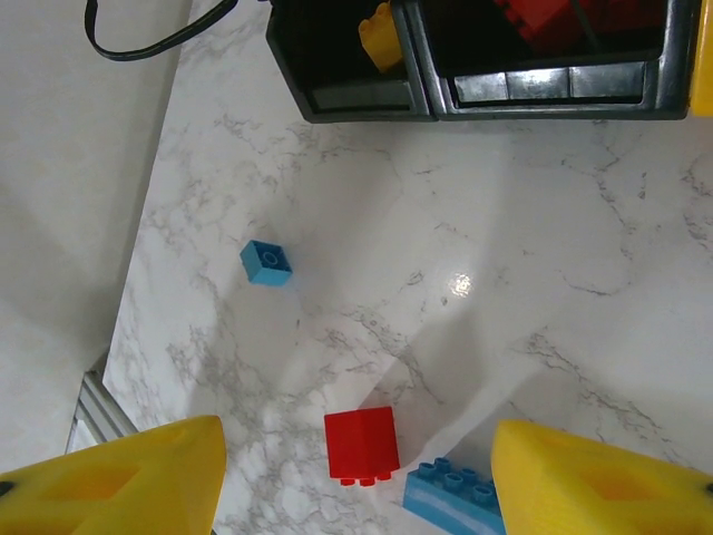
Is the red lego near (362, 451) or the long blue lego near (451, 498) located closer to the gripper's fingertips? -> long blue lego
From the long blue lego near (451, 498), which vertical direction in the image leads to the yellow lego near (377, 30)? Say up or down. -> up
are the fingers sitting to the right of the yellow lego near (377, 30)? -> No
